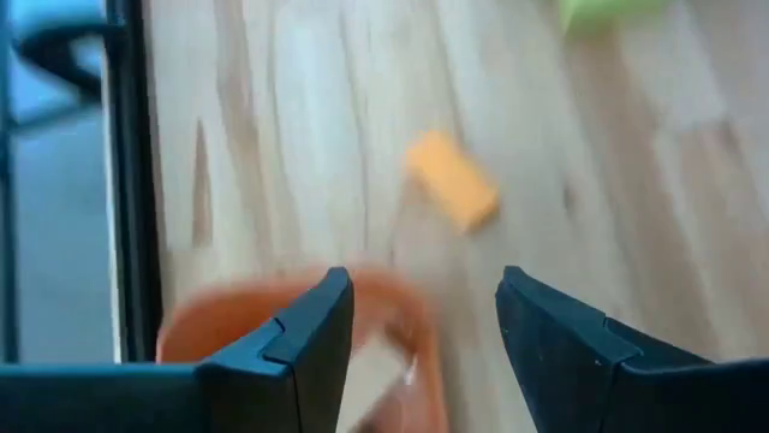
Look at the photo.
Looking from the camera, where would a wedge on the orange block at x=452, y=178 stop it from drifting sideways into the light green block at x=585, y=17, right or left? Right.
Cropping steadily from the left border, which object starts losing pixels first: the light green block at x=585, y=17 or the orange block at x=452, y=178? The orange block.
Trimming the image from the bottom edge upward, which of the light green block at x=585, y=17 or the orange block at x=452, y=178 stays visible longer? The light green block.
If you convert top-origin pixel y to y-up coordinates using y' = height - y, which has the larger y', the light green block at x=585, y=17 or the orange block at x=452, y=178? The light green block.
